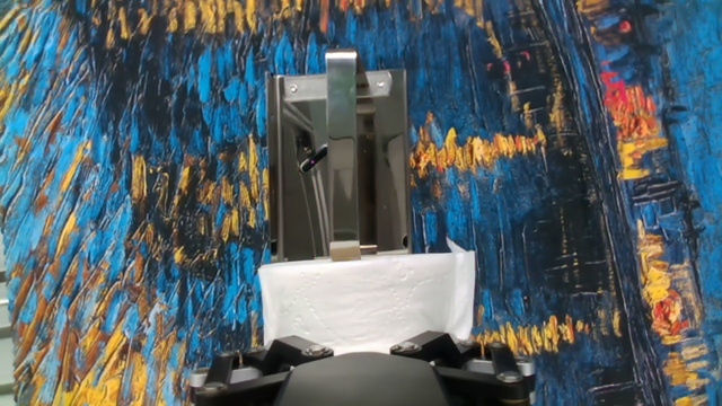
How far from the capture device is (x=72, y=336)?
36.7cm

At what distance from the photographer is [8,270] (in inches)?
14.51

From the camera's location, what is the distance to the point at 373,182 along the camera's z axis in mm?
372

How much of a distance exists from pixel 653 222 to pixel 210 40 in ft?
1.161

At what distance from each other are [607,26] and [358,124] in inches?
7.94

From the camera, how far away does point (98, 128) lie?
1.249ft

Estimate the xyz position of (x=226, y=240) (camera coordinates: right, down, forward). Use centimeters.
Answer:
(-10.2, 2.2, 37.2)

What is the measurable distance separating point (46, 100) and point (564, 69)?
0.388 meters

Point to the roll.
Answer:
(364, 298)

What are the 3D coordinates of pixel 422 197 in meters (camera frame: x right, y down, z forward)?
(0.042, -0.009, 0.375)

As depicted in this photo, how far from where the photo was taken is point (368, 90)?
0.376 metres

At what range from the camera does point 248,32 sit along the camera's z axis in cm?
38.5

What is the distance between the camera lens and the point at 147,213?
37.4 cm

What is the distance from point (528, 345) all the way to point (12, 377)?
370 mm

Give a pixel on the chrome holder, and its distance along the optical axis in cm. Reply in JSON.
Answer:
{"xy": [337, 169], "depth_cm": 32.0}

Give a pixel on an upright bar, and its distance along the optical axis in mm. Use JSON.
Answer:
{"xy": [341, 146], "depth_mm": 317}

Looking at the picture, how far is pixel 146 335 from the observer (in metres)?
0.367
